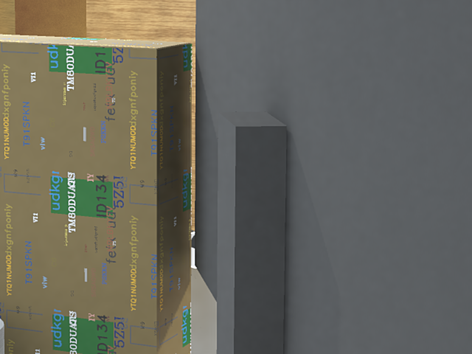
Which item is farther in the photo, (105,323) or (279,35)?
(105,323)

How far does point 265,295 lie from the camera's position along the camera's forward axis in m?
0.711

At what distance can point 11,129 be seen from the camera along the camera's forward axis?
1.026 meters

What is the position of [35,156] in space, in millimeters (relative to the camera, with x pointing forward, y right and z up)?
(1022, -142, 14)

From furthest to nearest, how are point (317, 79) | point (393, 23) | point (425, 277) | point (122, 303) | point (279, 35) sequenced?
point (122, 303)
point (279, 35)
point (317, 79)
point (393, 23)
point (425, 277)

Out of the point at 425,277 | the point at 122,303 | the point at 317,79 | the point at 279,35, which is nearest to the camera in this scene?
the point at 425,277

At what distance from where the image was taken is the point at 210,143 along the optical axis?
956 mm

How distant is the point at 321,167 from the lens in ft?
2.071

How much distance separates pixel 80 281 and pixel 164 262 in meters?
0.064

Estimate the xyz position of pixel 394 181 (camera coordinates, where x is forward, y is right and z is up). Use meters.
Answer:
(0.517, 0.057, -0.002)

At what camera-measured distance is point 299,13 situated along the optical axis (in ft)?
2.205

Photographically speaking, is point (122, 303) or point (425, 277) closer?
point (425, 277)

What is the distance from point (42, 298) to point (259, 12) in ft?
1.162

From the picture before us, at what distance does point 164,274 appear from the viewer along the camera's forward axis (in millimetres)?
1010

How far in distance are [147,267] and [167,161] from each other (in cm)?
7.5

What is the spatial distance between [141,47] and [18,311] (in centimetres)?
21.9

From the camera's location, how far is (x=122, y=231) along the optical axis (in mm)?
1004

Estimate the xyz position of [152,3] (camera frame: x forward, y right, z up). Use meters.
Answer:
(4.564, -0.265, 0.550)

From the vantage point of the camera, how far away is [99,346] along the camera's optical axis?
102.6 cm

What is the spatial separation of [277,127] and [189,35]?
3.870 m

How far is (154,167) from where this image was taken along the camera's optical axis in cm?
98.6

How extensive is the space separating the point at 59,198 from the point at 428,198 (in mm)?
575
